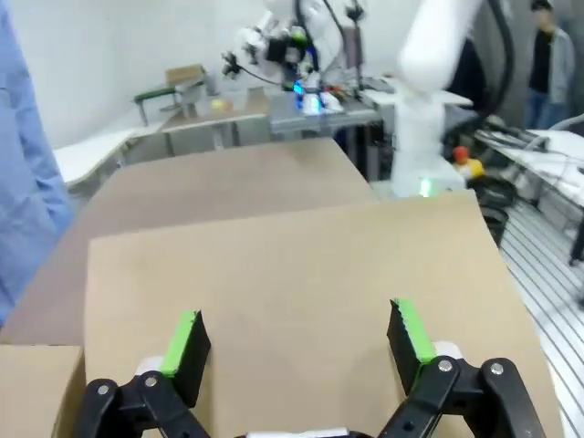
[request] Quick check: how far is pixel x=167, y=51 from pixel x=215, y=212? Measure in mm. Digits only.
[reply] 3253
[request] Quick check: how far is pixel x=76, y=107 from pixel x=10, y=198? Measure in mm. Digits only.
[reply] 2190
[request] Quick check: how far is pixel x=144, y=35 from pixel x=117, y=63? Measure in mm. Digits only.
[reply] 420
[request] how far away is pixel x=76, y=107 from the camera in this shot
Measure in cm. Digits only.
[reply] 205.4
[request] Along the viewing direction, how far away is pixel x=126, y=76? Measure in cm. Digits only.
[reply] 299.3
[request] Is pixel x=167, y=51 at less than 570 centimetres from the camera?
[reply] yes
